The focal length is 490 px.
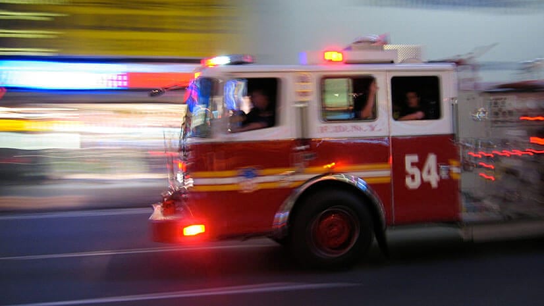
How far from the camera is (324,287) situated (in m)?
5.09

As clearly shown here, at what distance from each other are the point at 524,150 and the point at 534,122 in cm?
36

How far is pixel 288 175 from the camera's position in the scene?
533 centimetres

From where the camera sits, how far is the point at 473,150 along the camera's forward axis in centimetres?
577

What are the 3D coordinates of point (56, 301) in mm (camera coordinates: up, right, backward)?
(-1479, -2153, -4855)

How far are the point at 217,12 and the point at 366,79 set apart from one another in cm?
804

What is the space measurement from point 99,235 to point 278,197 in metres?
4.10

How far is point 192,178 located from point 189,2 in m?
8.46

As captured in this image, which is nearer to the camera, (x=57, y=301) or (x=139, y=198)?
(x=57, y=301)

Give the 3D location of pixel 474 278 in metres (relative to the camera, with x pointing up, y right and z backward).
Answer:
(-1.36, 2.20, -5.29)

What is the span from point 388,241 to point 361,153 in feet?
3.86

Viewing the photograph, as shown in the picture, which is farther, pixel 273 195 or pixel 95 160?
pixel 95 160

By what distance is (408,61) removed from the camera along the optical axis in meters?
5.83

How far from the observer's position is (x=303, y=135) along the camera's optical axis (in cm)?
537

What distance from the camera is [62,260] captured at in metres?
6.43

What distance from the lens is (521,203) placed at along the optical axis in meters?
5.96

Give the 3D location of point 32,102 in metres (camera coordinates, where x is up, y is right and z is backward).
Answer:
(1.21, -5.80, -11.79)

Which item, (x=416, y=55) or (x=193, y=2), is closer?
(x=416, y=55)

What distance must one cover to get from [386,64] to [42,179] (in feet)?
31.3

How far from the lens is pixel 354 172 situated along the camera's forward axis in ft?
17.9

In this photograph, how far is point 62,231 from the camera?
8.46 meters

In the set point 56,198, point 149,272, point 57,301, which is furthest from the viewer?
point 56,198

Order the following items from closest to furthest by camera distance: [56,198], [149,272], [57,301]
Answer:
[57,301]
[149,272]
[56,198]
